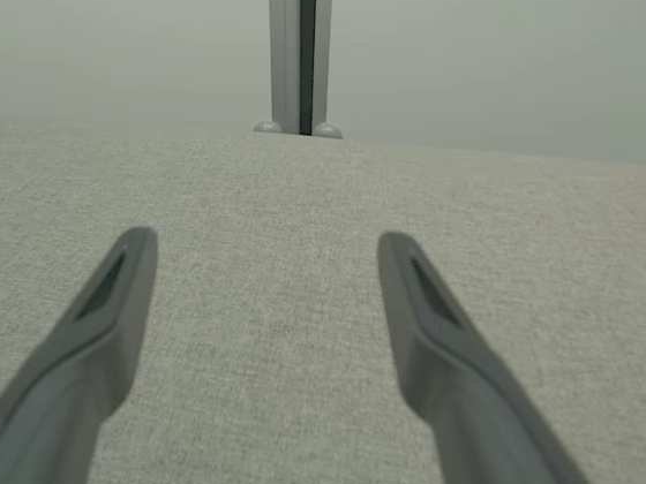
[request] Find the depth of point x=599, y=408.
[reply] 21.4 cm.
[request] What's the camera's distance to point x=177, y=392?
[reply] 20.9 cm.
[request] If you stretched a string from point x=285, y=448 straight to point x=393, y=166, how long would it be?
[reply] 22.5 cm.
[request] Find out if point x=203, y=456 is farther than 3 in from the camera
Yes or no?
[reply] Yes.
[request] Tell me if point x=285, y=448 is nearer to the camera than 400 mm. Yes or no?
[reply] Yes.
